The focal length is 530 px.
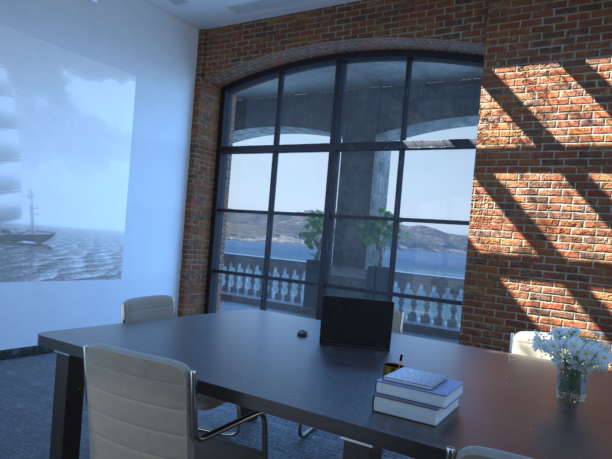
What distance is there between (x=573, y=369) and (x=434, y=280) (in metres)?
3.54

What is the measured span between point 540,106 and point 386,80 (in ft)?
6.13

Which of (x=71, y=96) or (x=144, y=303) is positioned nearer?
(x=144, y=303)

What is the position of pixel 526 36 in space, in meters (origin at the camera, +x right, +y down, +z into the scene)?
(1.99, -1.93, 4.78)

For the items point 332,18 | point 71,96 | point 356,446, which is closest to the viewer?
point 356,446

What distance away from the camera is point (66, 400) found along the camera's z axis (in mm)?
2627

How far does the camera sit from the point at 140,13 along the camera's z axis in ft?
20.0

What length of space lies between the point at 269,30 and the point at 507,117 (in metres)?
3.07

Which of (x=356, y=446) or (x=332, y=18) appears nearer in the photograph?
(x=356, y=446)

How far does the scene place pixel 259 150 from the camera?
6.86 meters

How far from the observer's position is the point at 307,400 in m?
1.91

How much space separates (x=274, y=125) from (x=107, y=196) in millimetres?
2256

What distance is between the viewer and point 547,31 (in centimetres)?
469

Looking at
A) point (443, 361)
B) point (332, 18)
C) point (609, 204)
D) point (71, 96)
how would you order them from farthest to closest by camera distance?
point (332, 18) → point (71, 96) → point (609, 204) → point (443, 361)

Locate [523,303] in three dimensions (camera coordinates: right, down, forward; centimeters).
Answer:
(195, 48, 473)

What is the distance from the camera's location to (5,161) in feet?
16.2

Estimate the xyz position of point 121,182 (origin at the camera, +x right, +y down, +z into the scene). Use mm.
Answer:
(-2115, -781, 6075)

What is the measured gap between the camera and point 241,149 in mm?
7021

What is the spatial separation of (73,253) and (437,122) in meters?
4.13

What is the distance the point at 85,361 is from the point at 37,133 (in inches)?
154

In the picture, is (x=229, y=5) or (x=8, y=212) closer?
(x=8, y=212)

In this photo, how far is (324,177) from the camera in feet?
21.0

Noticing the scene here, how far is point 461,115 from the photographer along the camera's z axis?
5.56m
